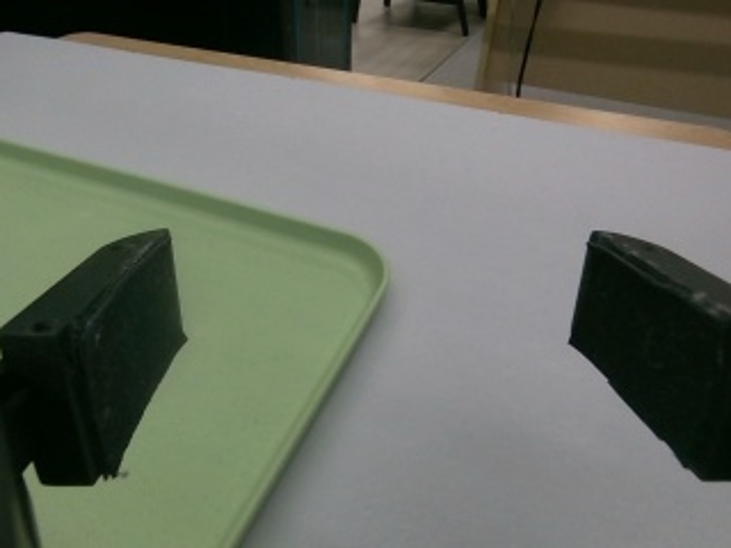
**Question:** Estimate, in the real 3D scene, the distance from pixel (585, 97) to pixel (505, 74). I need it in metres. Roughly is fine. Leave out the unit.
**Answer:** 0.2

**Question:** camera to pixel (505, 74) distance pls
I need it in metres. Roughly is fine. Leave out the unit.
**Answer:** 1.4

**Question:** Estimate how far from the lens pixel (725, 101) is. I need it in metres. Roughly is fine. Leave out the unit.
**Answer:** 1.3

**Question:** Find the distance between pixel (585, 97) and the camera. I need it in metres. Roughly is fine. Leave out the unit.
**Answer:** 1.4

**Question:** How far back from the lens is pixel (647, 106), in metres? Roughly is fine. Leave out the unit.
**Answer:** 1.4

